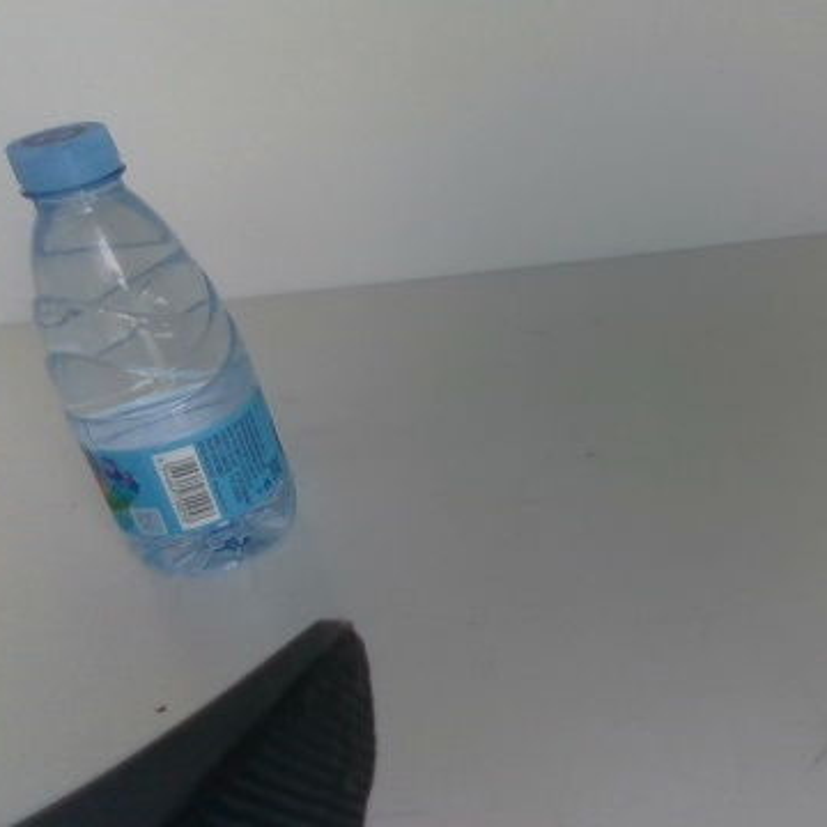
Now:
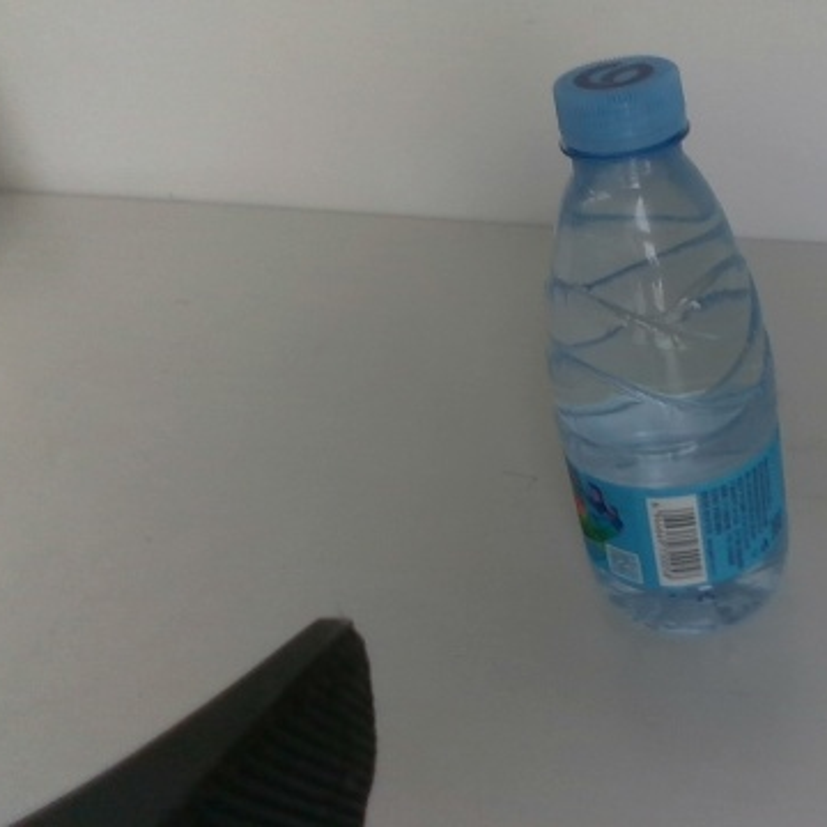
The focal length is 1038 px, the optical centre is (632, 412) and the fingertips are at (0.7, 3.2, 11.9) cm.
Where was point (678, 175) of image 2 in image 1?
[127, 202]
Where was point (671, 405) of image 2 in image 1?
[155, 374]
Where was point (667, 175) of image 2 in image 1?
[117, 202]
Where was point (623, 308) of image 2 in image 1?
[99, 310]
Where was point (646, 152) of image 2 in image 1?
[92, 185]
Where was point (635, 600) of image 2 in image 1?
[165, 553]
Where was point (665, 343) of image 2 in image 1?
[142, 331]
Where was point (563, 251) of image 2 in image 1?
[41, 276]
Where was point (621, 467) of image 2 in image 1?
[124, 434]
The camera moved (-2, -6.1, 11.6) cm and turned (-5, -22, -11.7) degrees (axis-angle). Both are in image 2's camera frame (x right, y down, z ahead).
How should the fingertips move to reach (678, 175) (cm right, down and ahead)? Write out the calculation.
Same point in image 1: (127, 202)
Lens distortion: small
Corrected for the turn = (127, 202) rotated by (5, 22, 11.7) degrees = (608, 77)
Disparity in y = 77 - 175 = -98 px
Pixels from centre = 77 - 412 = -335 px
Depth = (focal length * move down - pixels from centre * move ahead) / disparity = (1038 * (-6.1) - (-335) * 11.6) / (-98) = (-6331.8 - (-3886)) / (-98) = -2445.8 / (-98) = 25.0 cm
Right of the camera = (x - centre x) * depth / focal length = (678 - 632) * 25.0 / 1038 = 1.1 cm
Down from the camera = (y - centre y) * depth / focal length = (175 - 412) * 25.0 / 1038 = -5.7 cm
From the fingertips = (right, down, depth) - fingertips = (1.1, -5.7, 25.0) - (0.7, 3.2, 11.9) = (0.4, -8.9, 13.1) cm
Between the fingers? no
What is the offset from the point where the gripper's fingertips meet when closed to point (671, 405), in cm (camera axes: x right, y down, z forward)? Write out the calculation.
Same point in image 1: (155, 374)
Lens distortion: small
Corrected for the turn = (155, 374) rotated by (5, 22, 11.7) degrees = (603, 240)
Disparity in y = 240 - 405 = -165 px
Pixels from centre = 240 - 412 = -172 px
Depth = (focal length * move down - pixels from centre * move ahead) / disparity = (1038 * (-6.1) - (-172) * 11.6) / (-165) = (-6331.8 - (-1995.2)) / (-165) = -4336.6 / (-165) = 26.3 cm
Right of the camera = (x - centre x) * depth / focal length = (671 - 632) * 26.3 / 1038 = 1.0 cm
Down from the camera = (y - centre y) * depth / focal length = (405 - 412) * 26.3 / 1038 = -0.2 cm
From the fingertips = (right, down, depth) - fingertips = (1.0, -0.2, 26.3) - (0.7, 3.2, 11.9) = (0.3, -3.4, 14.4) cm
Between the fingers? no
